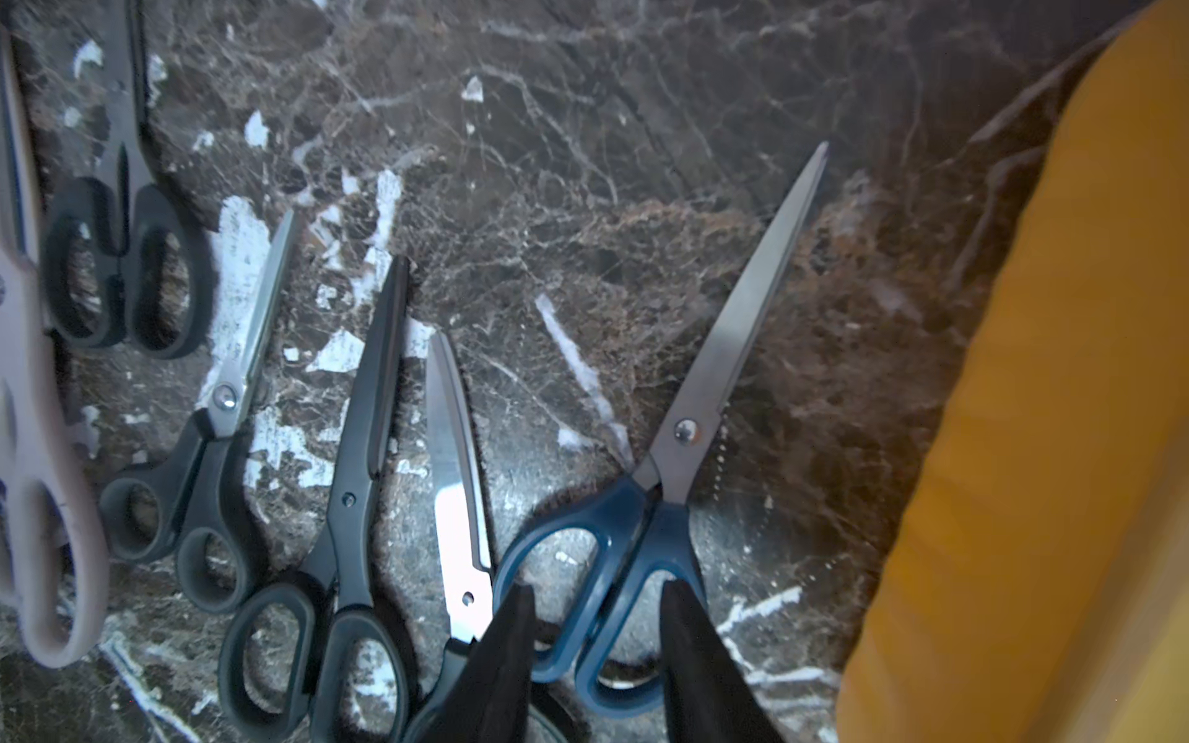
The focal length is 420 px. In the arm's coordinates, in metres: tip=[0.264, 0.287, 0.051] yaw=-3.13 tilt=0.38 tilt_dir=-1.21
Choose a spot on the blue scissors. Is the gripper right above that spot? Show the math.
Blue scissors: pixel (638, 530)
Where the gripper would land: (606, 543)
Error right in the image ≈ 0.010 m
Error up in the image ≈ 0.003 m
Image right, in the arm's axes = (cos(yaw), sin(yaw)) = (cos(-3.13), sin(-3.13)) = (-1.000, -0.012)
Image up, in the arm's axes = (-sin(yaw), cos(yaw)) = (0.012, -1.000)
Move = error right × image right + error up × image up = 0.010 × (-1.000, -0.012) + 0.003 × (0.012, -1.000) = (-0.010, -0.003) m
New position = tip + move = (0.264, 0.287) + (-0.010, -0.003) = (0.254, 0.284) m
Length of the move = √((-0.010)² + (-0.003)²) = 0.010 m
Lined up (within 0.02 m)? 0.010 < 0.02, so yes
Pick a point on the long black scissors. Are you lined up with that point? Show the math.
Long black scissors: pixel (126, 207)
Where the gripper would land: (606, 543)
Error right in the image ≈ -0.158 m
Error up in the image ≈ 0.095 m
Image right, in the arm's axes = (cos(yaw), sin(yaw)) = (cos(-3.13), sin(-3.13)) = (-1.000, -0.012)
Image up, in the arm's axes = (-sin(yaw), cos(yaw)) = (0.012, -1.000)
Move = error right × image right + error up × image up = -0.158 × (-1.000, -0.012) + 0.095 × (0.012, -1.000) = (0.159, -0.093) m
New position = tip + move = (0.264, 0.287) + (0.159, -0.093) = (0.423, 0.194) m
Length of the move = √(0.159² + (-0.093)²) = 0.184 m
Lined up (within 0.02 m)? 0.184 ≥ 0.02, so no
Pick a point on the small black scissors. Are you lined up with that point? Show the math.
Small black scissors: pixel (195, 488)
Where the gripper would land: (606, 543)
Error right in the image ≈ -0.141 m
Error up in the image ≈ 0.007 m
Image right, in the arm's axes = (cos(yaw), sin(yaw)) = (cos(-3.13), sin(-3.13)) = (-1.000, -0.012)
Image up, in the arm's axes = (-sin(yaw), cos(yaw)) = (0.012, -1.000)
Move = error right × image right + error up × image up = -0.141 × (-1.000, -0.012) + 0.007 × (0.012, -1.000) = (0.141, -0.005) m
New position = tip + move = (0.264, 0.287) + (0.141, -0.005) = (0.405, 0.282) m
Length of the move = √(0.141² + (-0.005)²) = 0.141 m
Lined up (within 0.02 m)? 0.141 ≥ 0.02, so no
